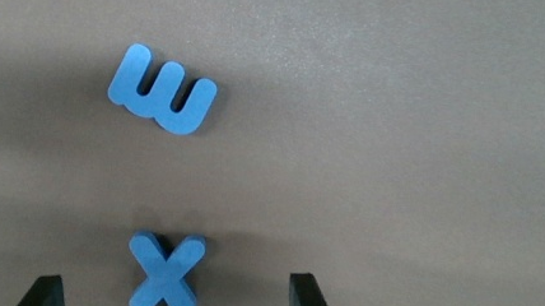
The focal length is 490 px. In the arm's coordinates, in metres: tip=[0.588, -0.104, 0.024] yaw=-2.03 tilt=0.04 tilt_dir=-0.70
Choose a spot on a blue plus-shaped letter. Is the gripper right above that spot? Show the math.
Blue plus-shaped letter: pixel (164, 284)
Spot straight below the gripper: (179, 262)
Gap right in the picture ≈ -0.006 m
Gap up in the picture ≈ -0.008 m
Picture right, in the arm's axes = (cos(yaw), sin(yaw)) = (cos(-2.03), sin(-2.03)) = (-0.443, -0.896)
Picture up, in the arm's axes = (-sin(yaw), cos(yaw)) = (0.896, -0.443)
Move = gap right × picture right + gap up × picture up = -0.006 × (-0.443, -0.896) + (-0.008) × (0.896, -0.443) = (-0.005, 0.009) m
New position = tip + move = (0.588, -0.104) + (-0.005, 0.009) = (0.583, -0.095) m
Distance to move = √((-0.005)² + 0.009²) = 0.010 m
Lined up (within 0.02 m)? 0.010 < 0.02, so yes
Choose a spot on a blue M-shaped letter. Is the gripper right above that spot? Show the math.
Blue M-shaped letter: pixel (153, 103)
Spot straight below the gripper: (179, 262)
Gap right in the picture ≈ -0.008 m
Gap up in the picture ≈ 0.062 m
Picture right, in the arm's axes = (cos(yaw), sin(yaw)) = (cos(-2.03), sin(-2.03)) = (-0.443, -0.896)
Picture up, in the arm's axes = (-sin(yaw), cos(yaw)) = (0.896, -0.443)
Move = gap right × picture right + gap up × picture up = -0.008 × (-0.443, -0.896) + 0.062 × (0.896, -0.443) = (0.059, -0.020) m
New position = tip + move = (0.588, -0.104) + (0.059, -0.020) = (0.647, -0.124) m
Distance to move = √(0.059² + (-0.020)²) = 0.062 m
Lined up (within 0.02 m)? 0.062 ≥ 0.02, so no
